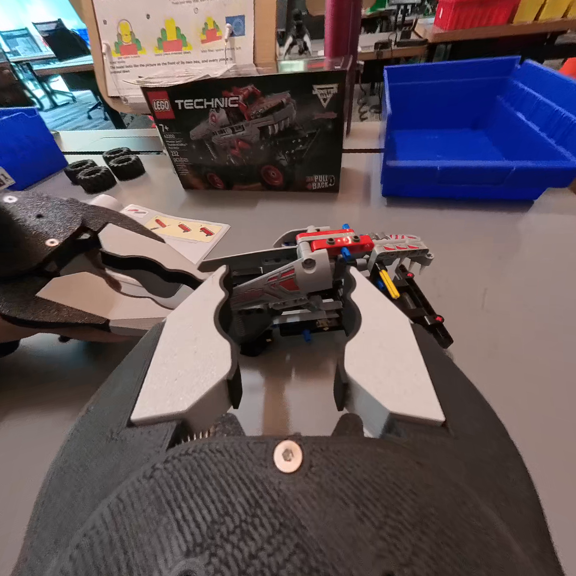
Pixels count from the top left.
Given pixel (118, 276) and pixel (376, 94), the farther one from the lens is pixel (376, 94).
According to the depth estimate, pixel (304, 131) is 31.0 cm from the camera.
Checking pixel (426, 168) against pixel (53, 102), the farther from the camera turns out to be pixel (53, 102).
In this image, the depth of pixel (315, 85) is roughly 27.3 cm.
